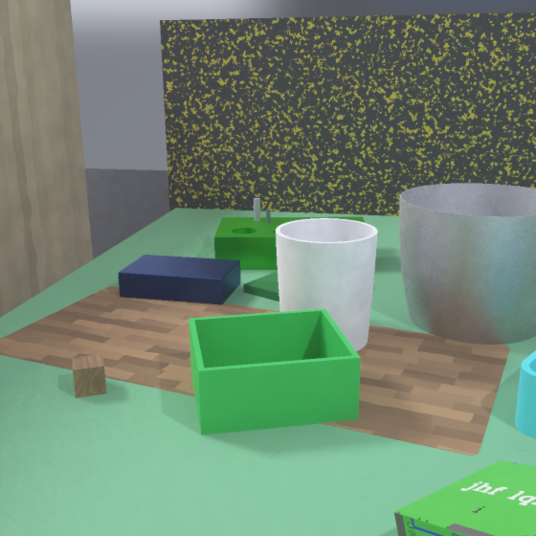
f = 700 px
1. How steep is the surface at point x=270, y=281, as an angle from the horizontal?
0°
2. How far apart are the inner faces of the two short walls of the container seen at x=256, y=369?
4 inches
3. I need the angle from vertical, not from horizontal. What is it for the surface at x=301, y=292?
3°
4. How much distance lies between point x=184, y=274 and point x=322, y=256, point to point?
9 inches
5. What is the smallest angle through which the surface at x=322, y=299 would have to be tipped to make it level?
87°
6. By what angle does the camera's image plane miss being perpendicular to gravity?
73°
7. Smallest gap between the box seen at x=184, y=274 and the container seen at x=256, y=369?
6 inches
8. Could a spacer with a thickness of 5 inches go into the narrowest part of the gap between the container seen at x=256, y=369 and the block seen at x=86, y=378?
No
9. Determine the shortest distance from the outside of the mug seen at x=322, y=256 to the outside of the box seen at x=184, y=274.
3 inches
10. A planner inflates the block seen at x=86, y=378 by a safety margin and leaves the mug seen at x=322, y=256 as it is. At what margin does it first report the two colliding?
7 inches
